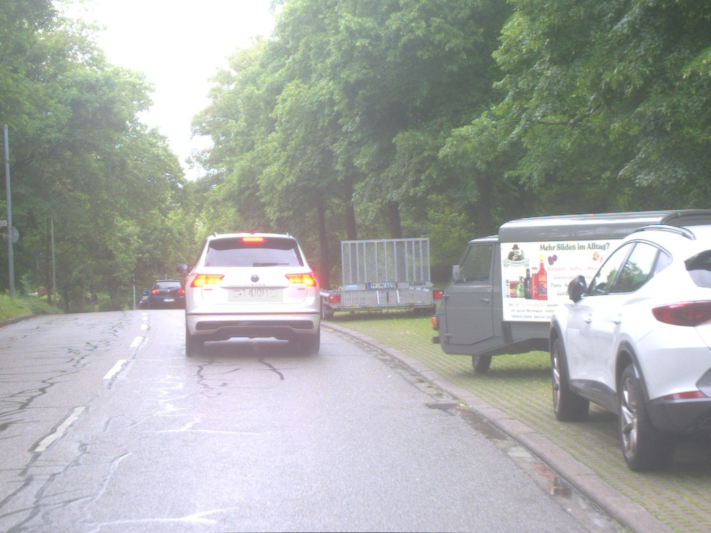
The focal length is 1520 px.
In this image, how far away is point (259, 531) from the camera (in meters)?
7.96

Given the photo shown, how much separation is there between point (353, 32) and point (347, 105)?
8.89 feet

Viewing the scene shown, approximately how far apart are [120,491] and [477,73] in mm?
34388

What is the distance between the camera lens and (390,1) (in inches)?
1634

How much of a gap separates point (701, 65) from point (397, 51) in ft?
76.7

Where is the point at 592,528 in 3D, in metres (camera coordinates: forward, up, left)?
(8.05, -1.37, -1.25)

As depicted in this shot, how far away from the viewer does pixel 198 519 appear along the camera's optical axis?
835cm

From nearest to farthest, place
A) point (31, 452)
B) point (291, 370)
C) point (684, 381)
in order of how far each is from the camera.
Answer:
point (684, 381)
point (31, 452)
point (291, 370)

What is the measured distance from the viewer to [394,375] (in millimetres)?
17312

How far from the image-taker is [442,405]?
14.2 meters

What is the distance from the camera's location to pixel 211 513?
8560 millimetres

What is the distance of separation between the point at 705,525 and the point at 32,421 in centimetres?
694

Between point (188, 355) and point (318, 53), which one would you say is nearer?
point (188, 355)

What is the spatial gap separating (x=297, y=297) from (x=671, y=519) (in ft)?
38.2

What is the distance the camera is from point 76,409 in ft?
45.1

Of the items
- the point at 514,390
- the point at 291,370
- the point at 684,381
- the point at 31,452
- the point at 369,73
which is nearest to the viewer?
the point at 684,381

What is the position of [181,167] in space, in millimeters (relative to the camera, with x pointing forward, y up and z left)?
(72749, 4720, 8307)

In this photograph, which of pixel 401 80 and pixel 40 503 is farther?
pixel 401 80

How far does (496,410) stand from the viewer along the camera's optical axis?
13.3 metres

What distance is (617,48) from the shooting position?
1915 centimetres

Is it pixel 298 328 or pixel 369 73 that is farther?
pixel 369 73

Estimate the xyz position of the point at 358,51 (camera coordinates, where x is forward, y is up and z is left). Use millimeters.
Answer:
(41840, 5873, -88)

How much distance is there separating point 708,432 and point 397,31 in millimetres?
32880
